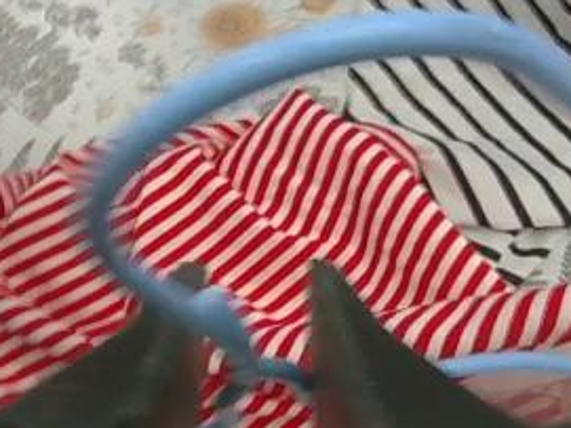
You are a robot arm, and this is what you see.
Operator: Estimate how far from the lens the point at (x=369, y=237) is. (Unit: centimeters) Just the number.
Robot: 35.9
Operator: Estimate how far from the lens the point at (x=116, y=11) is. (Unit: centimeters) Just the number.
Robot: 52.1
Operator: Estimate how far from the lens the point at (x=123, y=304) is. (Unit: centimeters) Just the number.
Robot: 36.9
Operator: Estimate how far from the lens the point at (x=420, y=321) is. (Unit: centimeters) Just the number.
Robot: 32.4
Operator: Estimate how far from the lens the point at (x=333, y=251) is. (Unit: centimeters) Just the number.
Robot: 36.9
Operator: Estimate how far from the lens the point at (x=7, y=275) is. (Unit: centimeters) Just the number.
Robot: 37.1
